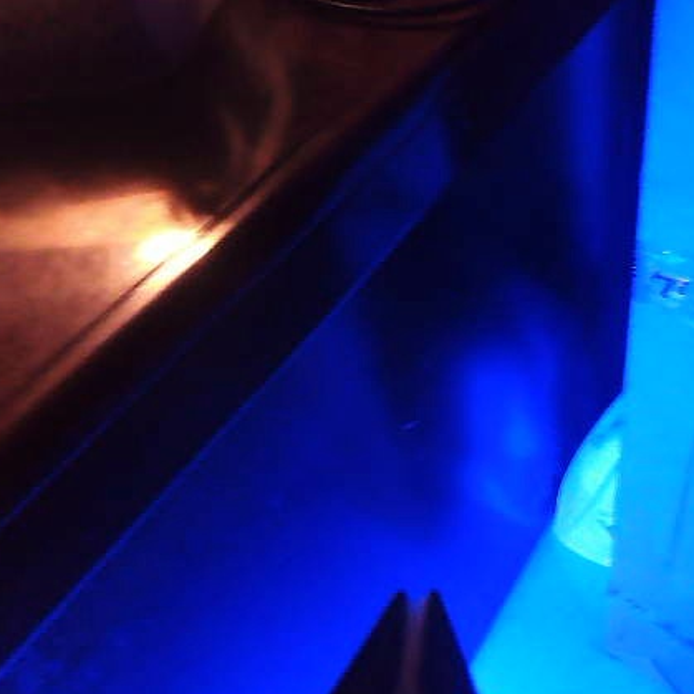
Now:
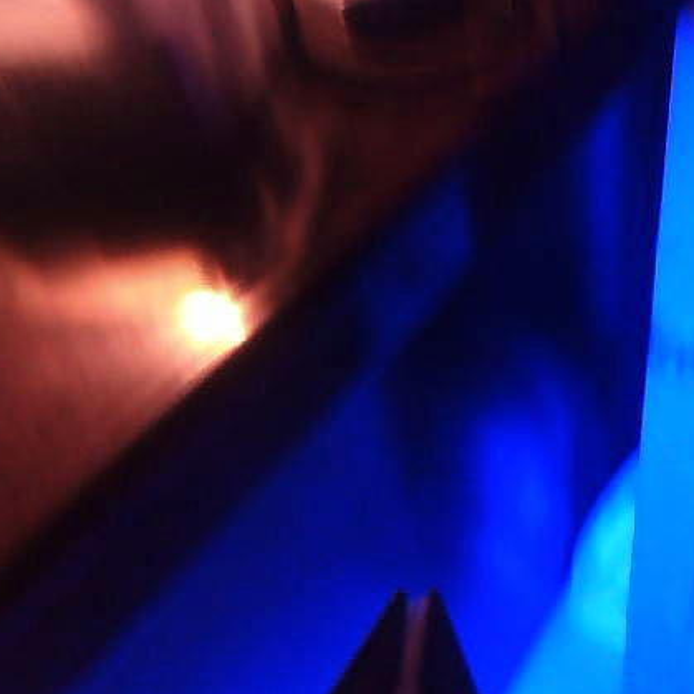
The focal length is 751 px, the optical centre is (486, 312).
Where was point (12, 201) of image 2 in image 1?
out of view
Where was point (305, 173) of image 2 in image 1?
[270, 93]
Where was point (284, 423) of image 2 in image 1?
[256, 357]
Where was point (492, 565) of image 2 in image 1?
[479, 499]
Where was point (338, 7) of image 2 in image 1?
out of view
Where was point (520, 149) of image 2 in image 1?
[500, 67]
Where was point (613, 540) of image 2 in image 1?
[598, 472]
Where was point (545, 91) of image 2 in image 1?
[525, 4]
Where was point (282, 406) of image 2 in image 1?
[253, 339]
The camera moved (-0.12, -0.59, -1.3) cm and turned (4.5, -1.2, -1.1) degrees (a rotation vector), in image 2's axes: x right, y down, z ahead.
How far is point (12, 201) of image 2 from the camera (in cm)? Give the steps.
In image 1: out of view, so can't triangulate
Depth ≈ 34.8 cm
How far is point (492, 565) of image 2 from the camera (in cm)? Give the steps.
In image 1: (479, 499)
Lens distortion: small
Without the rotation = (479, 499) rotated by (-4.5, 1.2, 1.1) degrees = (491, 563)
Disparity in y = 563 − 565 = -2 px, too small to triangulate
Depth ≈ 72.2 cm
